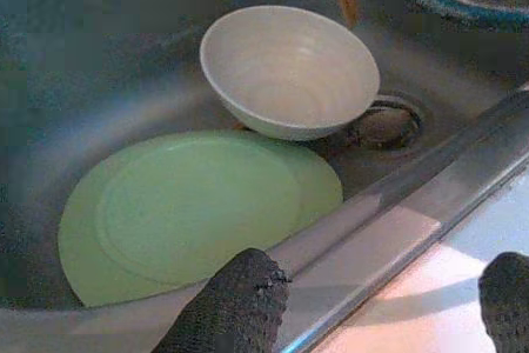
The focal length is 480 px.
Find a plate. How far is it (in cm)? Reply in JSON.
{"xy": [187, 211], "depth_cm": 36.8}
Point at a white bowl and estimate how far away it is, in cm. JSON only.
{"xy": [287, 70], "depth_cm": 43.3}
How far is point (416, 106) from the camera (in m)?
0.485
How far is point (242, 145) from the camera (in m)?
0.411
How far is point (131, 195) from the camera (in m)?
0.377
